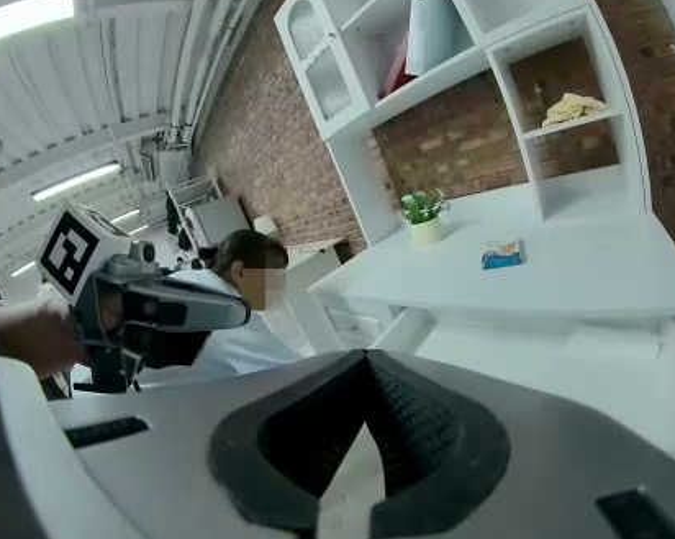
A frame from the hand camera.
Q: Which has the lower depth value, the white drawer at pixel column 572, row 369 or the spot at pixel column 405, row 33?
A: The white drawer at pixel column 572, row 369 is closer.
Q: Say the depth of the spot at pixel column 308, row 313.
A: It's 62.1 inches away.
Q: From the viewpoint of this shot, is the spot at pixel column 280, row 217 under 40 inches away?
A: no
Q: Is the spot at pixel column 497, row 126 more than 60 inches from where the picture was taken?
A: no
